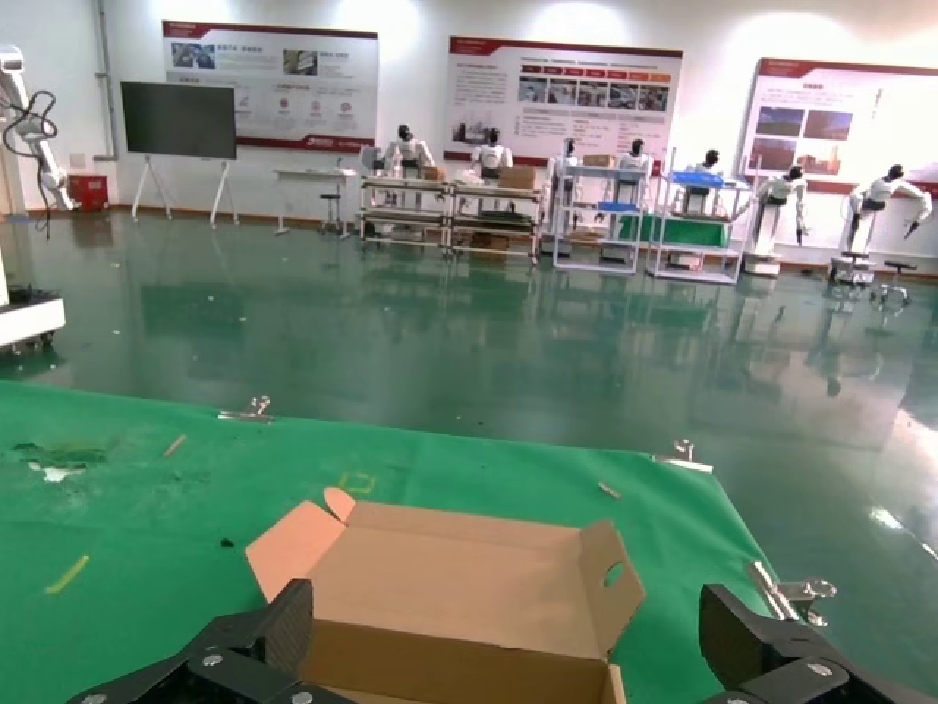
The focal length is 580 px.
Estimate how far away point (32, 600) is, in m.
0.459
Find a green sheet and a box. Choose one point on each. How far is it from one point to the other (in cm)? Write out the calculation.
Green sheet: pixel (148, 514), depth: about 57.5 cm
Box: pixel (441, 607), depth: about 43.4 cm
Gap in the image plane: about 30.5 cm
Depth gap = 57.5 - 43.4 = 14.1 cm
Total distance = sqrt(gap in the image plane^2 + depth gap^2) = sqrt(30.5^2 + 14.1^2) = 33.6 cm
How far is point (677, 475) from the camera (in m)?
0.714
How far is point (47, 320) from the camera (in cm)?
273.3
